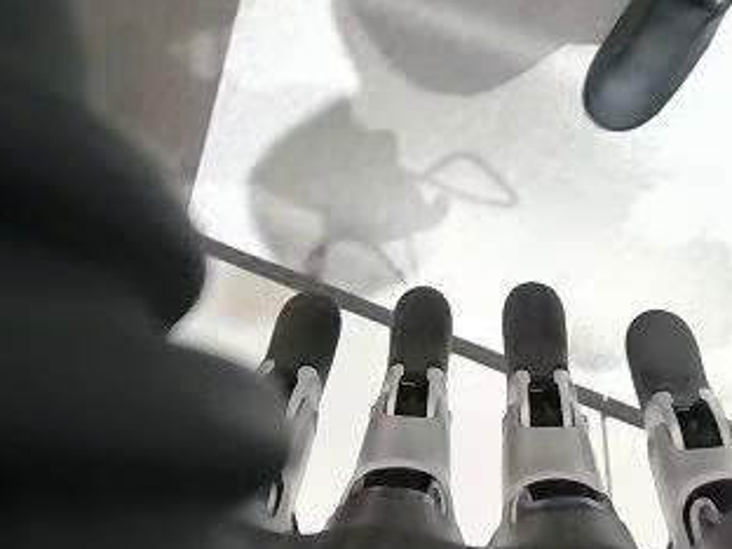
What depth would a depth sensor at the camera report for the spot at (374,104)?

approx. 59.4cm

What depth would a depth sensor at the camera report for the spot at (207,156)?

approx. 64.6cm

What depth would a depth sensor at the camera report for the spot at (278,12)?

approx. 59.8cm

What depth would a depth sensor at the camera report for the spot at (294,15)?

approx. 59.6cm

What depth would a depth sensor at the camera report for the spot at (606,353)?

approx. 58.5cm

